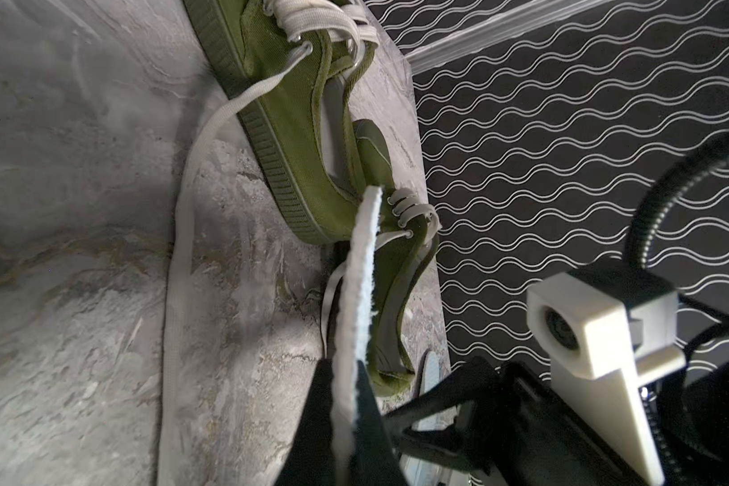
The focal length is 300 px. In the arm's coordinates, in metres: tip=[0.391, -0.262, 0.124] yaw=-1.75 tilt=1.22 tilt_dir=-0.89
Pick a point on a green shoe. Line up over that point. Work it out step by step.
Green shoe: at (253, 22)
Going straight down, the gripper lands at: (147, 358)
Gap right in the picture ≈ 0.004 m
Gap up in the picture ≈ 0.181 m
Picture right, in the arm's axes = (cos(yaw), sin(yaw)) = (cos(-1.75), sin(-1.75)) = (-0.178, -0.984)
Picture up, in the arm's axes = (-sin(yaw), cos(yaw)) = (0.984, -0.178)
Move = gap right · picture right + gap up · picture up = 0.004 · (-0.178, -0.984) + 0.181 · (0.984, -0.178) = (0.177, -0.036) m
Target = tip + move = (0.391, -0.262) + (0.177, -0.036) = (0.568, -0.298) m
Distance to move = √(0.177² + (-0.036)²) = 0.181 m
Lined up before moving (within 0.02 m)? 0.181 ≥ 0.02, so no
